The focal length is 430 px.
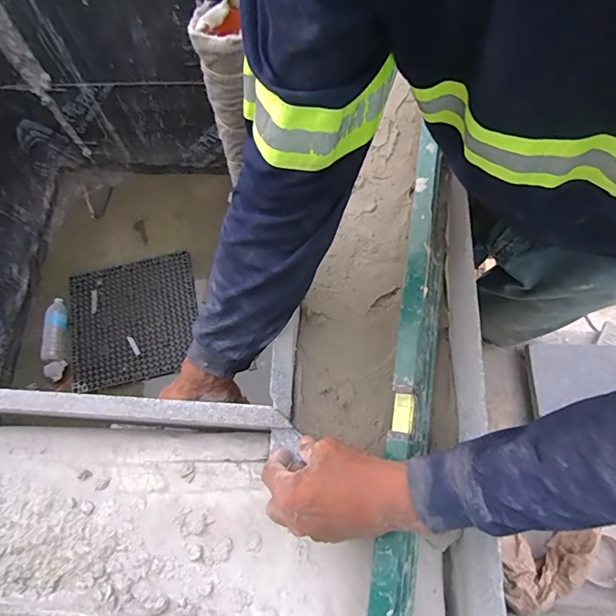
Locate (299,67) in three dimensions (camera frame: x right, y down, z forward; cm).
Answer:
(-0.5, -13.7, 24.6)

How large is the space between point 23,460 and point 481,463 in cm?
47.5

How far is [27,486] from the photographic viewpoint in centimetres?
46.7

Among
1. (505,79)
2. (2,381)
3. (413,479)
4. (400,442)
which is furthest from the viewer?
(2,381)

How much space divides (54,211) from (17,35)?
0.681 metres

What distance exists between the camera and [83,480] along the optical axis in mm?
464

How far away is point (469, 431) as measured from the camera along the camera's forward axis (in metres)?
0.421

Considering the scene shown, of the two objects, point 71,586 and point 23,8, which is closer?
point 71,586

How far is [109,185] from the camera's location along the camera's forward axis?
188.8cm

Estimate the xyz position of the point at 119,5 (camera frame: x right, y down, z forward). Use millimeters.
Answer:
(-548, -878, 1249)

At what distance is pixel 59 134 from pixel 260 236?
5.969ft

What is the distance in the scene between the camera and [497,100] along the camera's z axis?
0.263 metres

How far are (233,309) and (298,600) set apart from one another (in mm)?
289

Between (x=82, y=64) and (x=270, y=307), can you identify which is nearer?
(x=270, y=307)

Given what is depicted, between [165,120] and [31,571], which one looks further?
[165,120]

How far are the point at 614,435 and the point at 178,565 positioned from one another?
405 mm

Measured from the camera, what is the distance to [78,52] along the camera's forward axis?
139.2cm

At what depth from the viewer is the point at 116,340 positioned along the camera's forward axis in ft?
5.415

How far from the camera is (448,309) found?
1.573 feet

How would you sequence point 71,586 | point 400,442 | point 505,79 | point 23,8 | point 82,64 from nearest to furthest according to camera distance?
point 505,79 → point 400,442 → point 71,586 → point 23,8 → point 82,64

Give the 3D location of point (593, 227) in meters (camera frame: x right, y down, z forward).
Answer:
(0.264, -0.075, 0.396)

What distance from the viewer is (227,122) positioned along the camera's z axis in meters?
0.722

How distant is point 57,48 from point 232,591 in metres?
1.650
